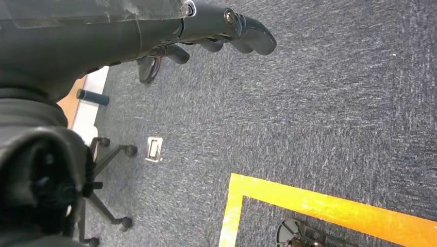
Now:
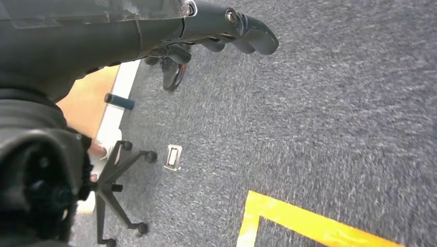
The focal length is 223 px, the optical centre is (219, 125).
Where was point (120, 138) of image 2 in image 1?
[96, 135]
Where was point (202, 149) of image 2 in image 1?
[183, 138]
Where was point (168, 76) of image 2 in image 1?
[144, 69]
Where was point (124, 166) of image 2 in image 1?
[103, 163]
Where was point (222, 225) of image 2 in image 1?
[207, 208]
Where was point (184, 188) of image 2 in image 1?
[167, 178]
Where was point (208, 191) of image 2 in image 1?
[192, 178]
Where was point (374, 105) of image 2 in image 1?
[341, 83]
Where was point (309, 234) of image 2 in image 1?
[289, 206]
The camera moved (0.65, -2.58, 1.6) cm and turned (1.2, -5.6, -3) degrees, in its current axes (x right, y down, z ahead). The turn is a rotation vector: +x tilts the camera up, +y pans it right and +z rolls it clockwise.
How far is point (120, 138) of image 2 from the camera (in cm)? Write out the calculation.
Same point in image 1: (96, 135)
Lens distortion: small
Without the rotation = (96, 135) rotated by (-1.2, 5.6, 3) degrees = (123, 134)
Parallax in y = 134 - 138 = -4 px, too small to triangulate
Depth by eye: about 133.4 cm
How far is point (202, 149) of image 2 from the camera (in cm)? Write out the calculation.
Same point in image 1: (183, 138)
Lens distortion: small
Without the rotation = (183, 138) rotated by (-1.2, 5.6, 3) degrees = (204, 141)
Parallax in y = 141 - 149 = -8 px, too small to triangulate
Depth by eye: about 77.7 cm
